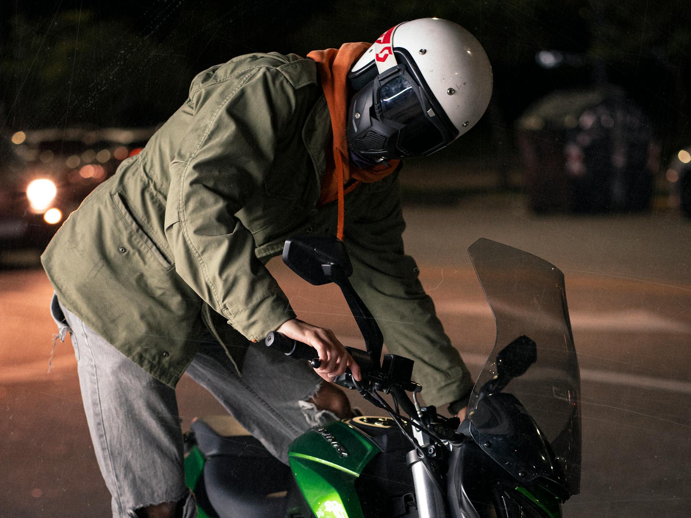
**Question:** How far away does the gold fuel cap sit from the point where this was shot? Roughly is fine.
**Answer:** 2.2 m.

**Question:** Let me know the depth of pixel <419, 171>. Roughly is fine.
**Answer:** 2.6 m.

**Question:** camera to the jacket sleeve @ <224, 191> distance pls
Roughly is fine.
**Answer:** 2.1 m.

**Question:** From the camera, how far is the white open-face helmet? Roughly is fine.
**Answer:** 2.1 m.

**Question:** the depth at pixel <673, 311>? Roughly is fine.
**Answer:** 2.4 m.

